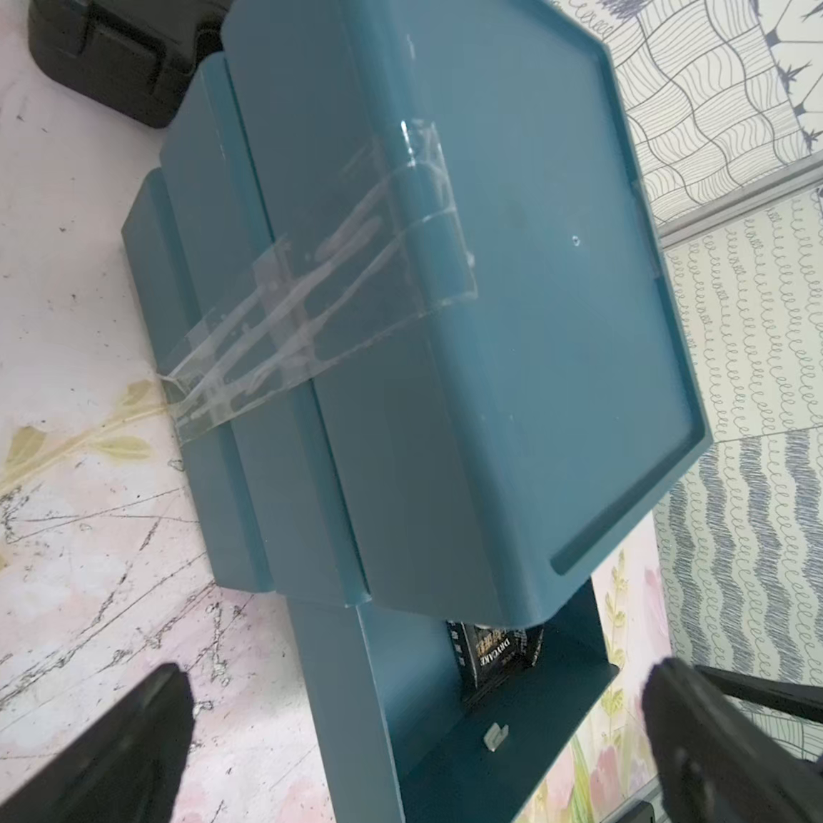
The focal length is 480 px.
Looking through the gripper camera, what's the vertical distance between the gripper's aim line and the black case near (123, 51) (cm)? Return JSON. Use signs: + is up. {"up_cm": 13.5}
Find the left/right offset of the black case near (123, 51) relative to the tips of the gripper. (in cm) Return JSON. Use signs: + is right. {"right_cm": -15.9}
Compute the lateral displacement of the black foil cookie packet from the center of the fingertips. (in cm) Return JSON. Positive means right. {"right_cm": 4.8}
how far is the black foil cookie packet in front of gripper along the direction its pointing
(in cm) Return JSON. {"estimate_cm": 15.2}
